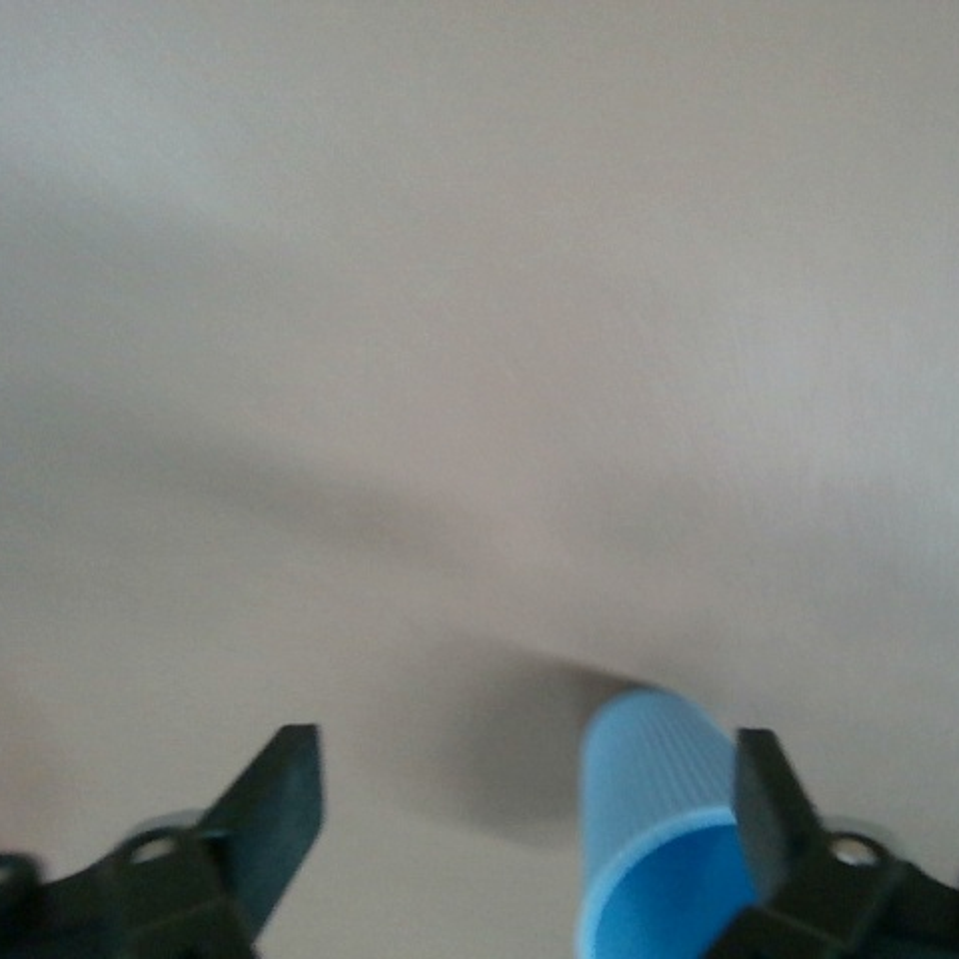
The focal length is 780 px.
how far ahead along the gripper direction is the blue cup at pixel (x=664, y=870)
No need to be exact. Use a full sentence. Along the tool axis, the blue cup at pixel (x=664, y=870) sits beyond the tool tip by 0.07 m.
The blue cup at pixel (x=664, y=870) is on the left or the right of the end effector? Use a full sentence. For alignment with the blue cup at pixel (x=664, y=870), the direction of travel is right.
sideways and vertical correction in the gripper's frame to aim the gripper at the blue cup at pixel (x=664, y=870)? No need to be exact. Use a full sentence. In the tool frame, pointing the fingers straight at the blue cup at pixel (x=664, y=870) calls for a shift of 0.04 m right and 0.06 m down.
